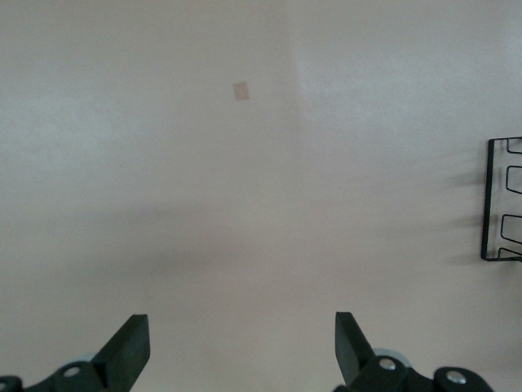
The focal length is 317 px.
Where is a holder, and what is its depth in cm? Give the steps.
Pixel: (497, 199)
Endpoints: (500, 138), (500, 260)
Size in pixels = 260 - 138 = 122 px
Real size ≈ 22.8 cm
Distance = focal length * real size / size in pixels = 317 * 22.8 / 122 = 59.2 cm
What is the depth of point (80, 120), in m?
0.557
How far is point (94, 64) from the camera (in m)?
0.541
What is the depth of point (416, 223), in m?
0.584
